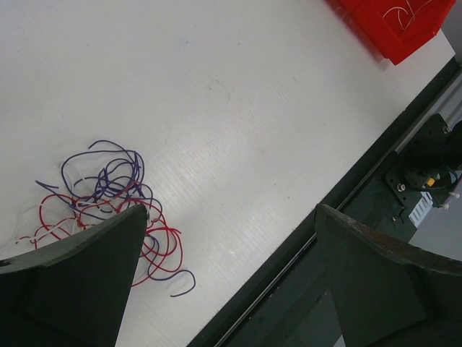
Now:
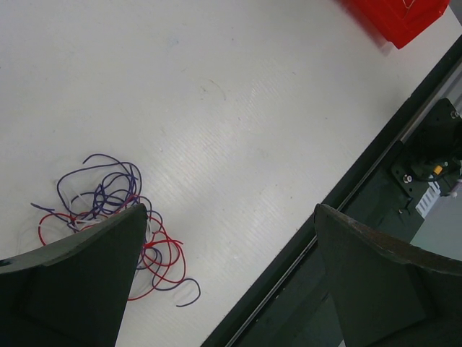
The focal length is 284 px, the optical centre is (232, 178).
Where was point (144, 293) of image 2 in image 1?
[139, 281]
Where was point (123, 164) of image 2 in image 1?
[128, 152]
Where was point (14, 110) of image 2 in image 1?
[27, 92]
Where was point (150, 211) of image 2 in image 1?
[151, 198]
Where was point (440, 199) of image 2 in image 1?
[433, 210]
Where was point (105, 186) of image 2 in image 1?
[108, 171]
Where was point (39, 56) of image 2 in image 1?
[55, 44]
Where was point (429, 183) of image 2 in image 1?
[422, 194]
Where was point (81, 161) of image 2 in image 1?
[86, 146]
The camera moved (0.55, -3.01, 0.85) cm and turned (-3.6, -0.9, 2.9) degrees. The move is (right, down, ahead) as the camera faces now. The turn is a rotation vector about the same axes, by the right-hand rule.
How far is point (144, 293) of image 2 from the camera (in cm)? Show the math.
Match in image 1: (139, 281)
Lens distortion: small
With the camera's turn undone = (139, 281) rotated by (3.6, 0.9, -2.9) degrees = (151, 265)
Parallax in y = 265 - 293 = -28 px
Pixels from centre = 265 - 178 = 87 px
Depth = (focal length * move down - pixels from centre * move ahead) / parallax = (284 * (-3.01) - 87 * 0.85) / (-28) = (-854.84 - 73.95) / (-28) = -928.79 / (-28) = 33.2 cm
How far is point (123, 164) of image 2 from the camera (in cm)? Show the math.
Match in image 1: (128, 152)
Lens distortion: small
With the camera's turn undone = (128, 152) rotated by (3.6, 0.9, -2.9) degrees = (131, 139)
Parallax in y = 139 - 164 = -25 px
Pixels from centre = 139 - 178 = -39 px
Depth = (focal length * move down - pixels from centre * move ahead) / parallax = (284 * (-3.01) - (-39) * 0.85) / (-25) = (-854.84 - (-33.15)) / (-25) = -821.69 / (-25) = 32.9 cm
